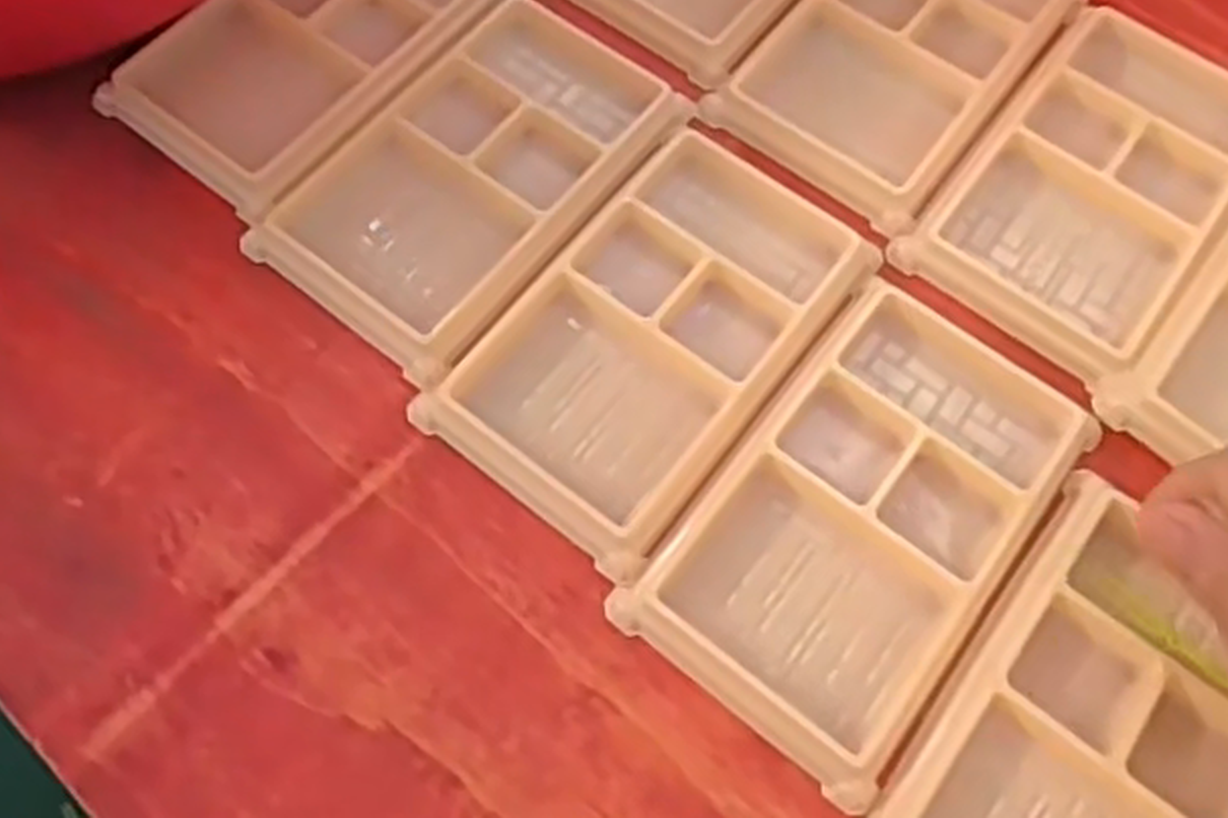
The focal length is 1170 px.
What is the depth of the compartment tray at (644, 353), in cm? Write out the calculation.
Edges: (767, 175), (513, 496)
Real span ≈ 12.4 cm
Apparent span = √((767 - 513)² + (496 - 175)²) = 409 px
Depth = focal length · real span / apparent span = 1170 · 12.4 / 409 = 35.5 cm
